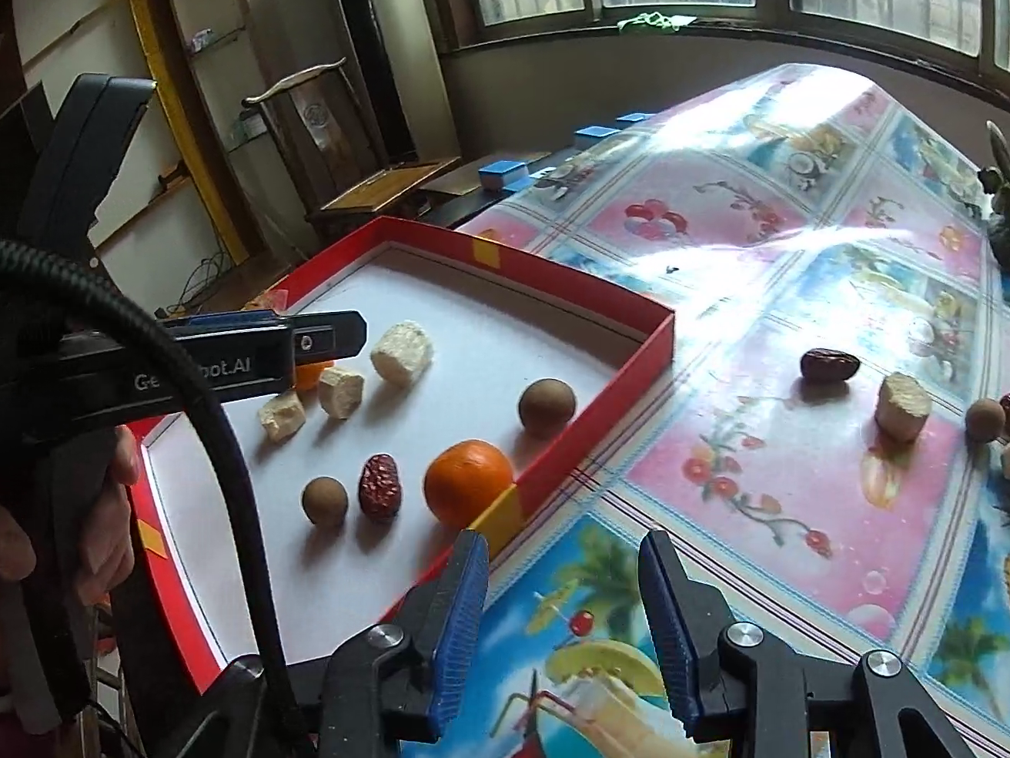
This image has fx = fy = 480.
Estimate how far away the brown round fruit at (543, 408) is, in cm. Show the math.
Actual size ~ 2.7 cm
Endpoints: (524, 428), (567, 384)
Size in the image = sqrt((567 - 524)**2 + (428 - 384)**2) = 62 px
Depth = focal length * actual size / size in the image = 480 * 2.7 / 62 = 20.9 cm
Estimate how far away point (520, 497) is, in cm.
17.2
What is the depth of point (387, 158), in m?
1.580
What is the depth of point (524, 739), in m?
0.134
